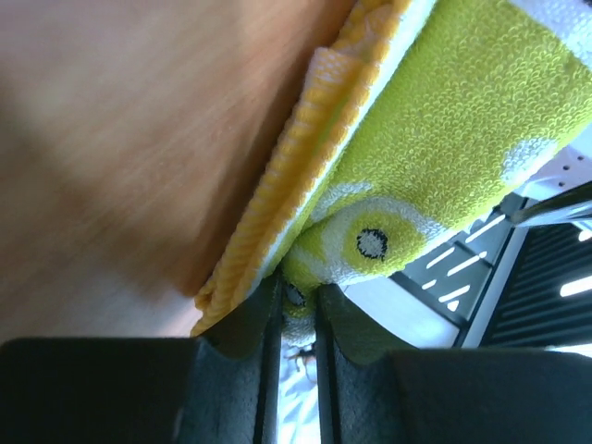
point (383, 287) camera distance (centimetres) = 455.1
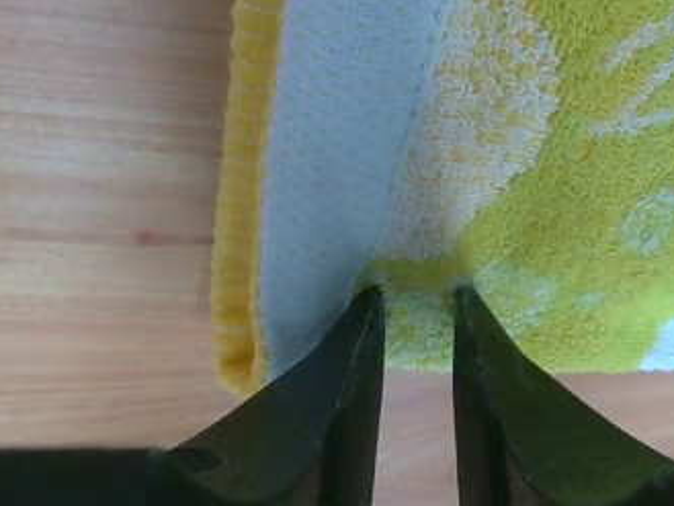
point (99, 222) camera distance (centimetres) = 12.9
